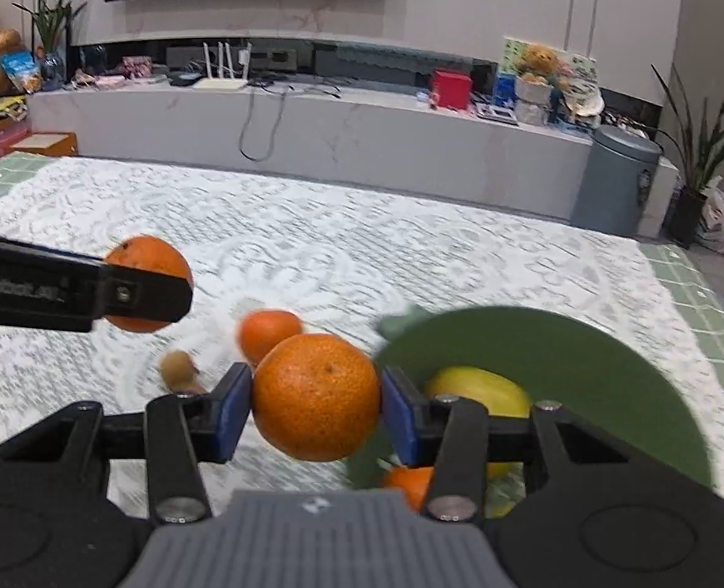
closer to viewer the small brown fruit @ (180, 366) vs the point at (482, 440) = point at (482, 440)
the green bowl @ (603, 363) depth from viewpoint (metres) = 0.26
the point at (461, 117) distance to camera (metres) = 1.49
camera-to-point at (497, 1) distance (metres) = 1.45
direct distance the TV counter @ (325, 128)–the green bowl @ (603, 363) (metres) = 1.48
